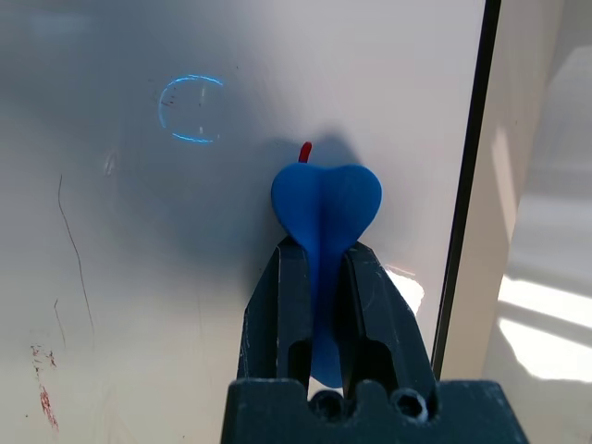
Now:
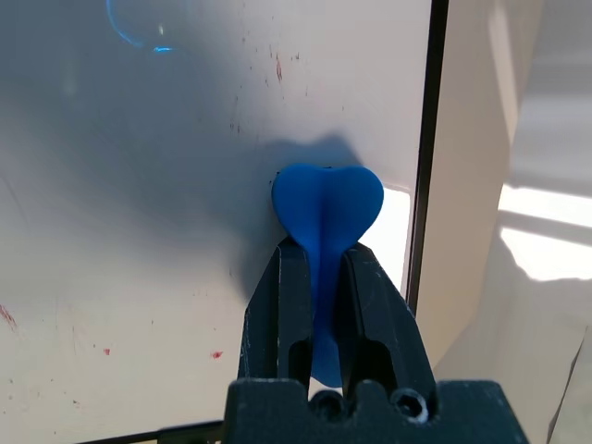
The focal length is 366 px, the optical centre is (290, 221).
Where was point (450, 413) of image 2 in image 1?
on the gripper
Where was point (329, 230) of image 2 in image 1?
moved
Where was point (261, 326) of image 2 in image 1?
on the gripper
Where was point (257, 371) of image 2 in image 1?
on the gripper
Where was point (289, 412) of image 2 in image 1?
on the gripper
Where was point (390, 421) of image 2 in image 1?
on the gripper
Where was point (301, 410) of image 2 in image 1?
on the gripper
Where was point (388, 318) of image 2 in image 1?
on the gripper
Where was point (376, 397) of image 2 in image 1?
on the gripper
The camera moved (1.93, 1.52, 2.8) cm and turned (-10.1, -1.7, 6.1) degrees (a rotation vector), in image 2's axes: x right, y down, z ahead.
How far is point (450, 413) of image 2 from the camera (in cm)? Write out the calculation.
In image 1: it moves with the camera, so can't triangulate
Depth by eye: about 6.1 cm
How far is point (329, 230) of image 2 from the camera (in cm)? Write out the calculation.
In image 1: it moved, so can't triangulate
Depth by eye: about 11.1 cm
